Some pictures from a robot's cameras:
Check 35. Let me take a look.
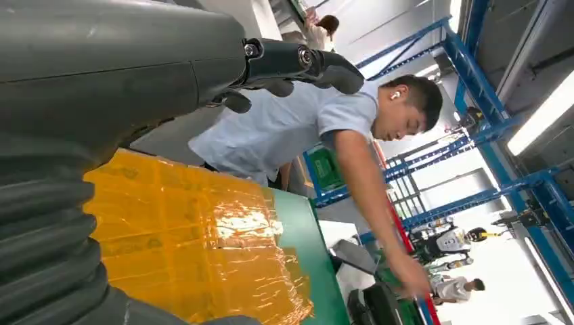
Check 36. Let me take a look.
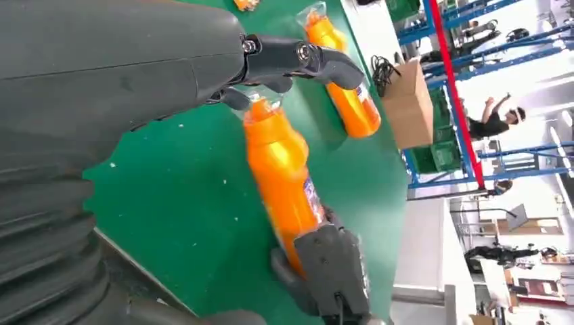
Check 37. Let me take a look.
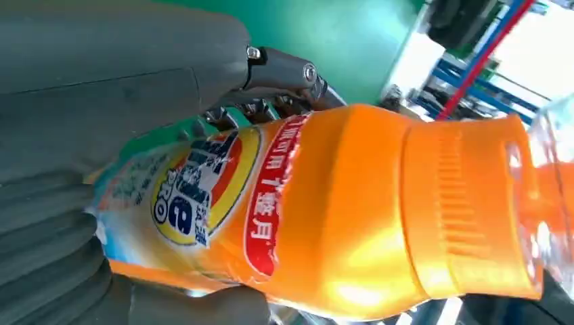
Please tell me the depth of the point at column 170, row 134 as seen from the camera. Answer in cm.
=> Around 29.9 cm.
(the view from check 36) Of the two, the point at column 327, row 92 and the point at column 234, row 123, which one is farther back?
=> The point at column 327, row 92.
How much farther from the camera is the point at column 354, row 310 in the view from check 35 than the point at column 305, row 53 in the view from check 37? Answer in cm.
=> 48.2 cm.
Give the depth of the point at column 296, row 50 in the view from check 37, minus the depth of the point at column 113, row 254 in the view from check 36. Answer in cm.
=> 13.9 cm.
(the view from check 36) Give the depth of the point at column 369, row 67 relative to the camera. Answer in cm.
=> Around 81.9 cm.
